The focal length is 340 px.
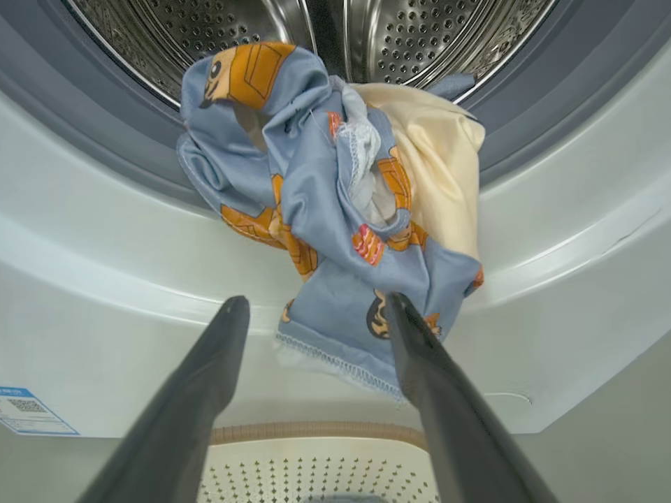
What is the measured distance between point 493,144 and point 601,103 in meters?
0.053

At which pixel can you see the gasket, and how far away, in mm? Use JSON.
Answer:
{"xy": [90, 133], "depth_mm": 175}

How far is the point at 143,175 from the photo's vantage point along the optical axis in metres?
0.183

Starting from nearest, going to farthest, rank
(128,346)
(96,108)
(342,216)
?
(342,216) < (96,108) < (128,346)

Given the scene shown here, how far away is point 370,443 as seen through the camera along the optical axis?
0.962 ft

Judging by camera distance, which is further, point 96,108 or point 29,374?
point 29,374

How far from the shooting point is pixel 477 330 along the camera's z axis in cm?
25.8

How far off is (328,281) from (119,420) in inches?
12.65

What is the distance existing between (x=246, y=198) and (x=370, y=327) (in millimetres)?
88

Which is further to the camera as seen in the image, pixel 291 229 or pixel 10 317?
pixel 10 317

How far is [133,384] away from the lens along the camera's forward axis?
29.0 cm

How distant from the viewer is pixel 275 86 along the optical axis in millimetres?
163

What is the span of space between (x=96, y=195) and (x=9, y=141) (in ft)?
0.152

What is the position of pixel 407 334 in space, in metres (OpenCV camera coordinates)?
(0.017, 0.020, 0.084)

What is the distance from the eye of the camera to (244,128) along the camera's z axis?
0.161 m

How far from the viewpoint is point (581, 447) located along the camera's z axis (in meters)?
0.413

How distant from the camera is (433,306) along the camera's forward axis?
168mm

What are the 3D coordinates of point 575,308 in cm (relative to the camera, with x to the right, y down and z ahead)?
(16.9, 4.0, 24.7)
